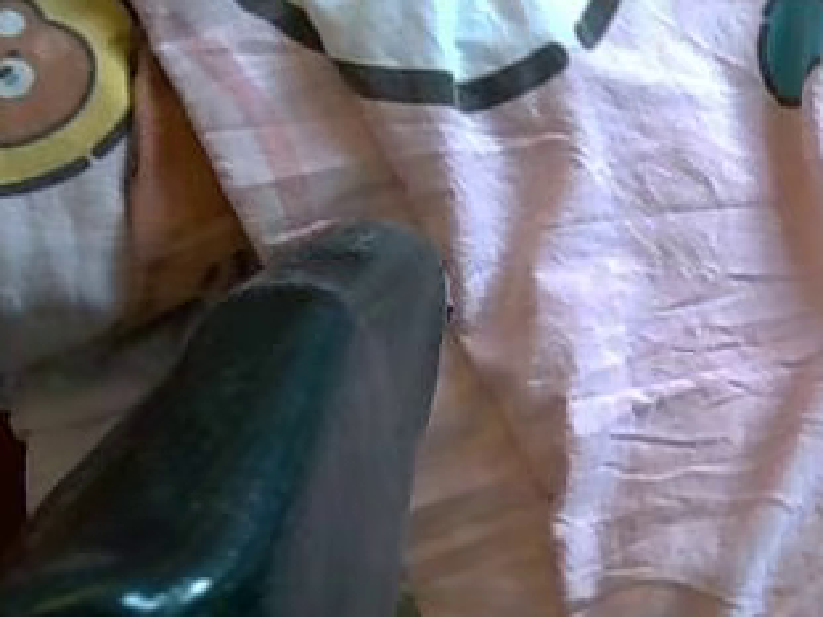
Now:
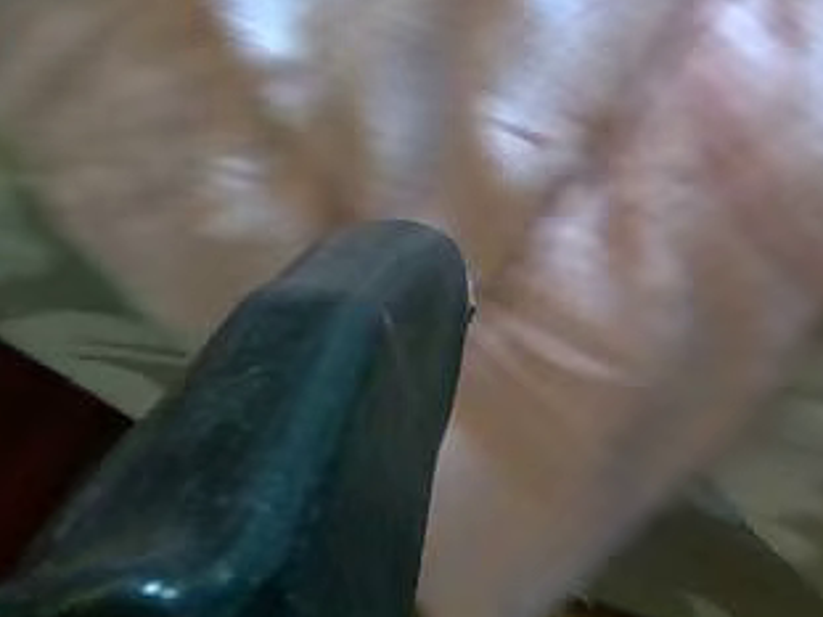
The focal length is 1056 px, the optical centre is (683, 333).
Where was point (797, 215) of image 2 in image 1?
out of view
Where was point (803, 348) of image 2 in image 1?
out of view
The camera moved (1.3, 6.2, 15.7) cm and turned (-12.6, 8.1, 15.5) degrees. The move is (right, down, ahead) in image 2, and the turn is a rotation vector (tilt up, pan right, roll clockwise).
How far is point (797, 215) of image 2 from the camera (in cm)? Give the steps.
In image 1: out of view, so can't triangulate
Estimated depth ≈ 16.2 cm
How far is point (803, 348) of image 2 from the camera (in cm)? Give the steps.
In image 1: out of view, so can't triangulate
Estimated depth ≈ 17.4 cm
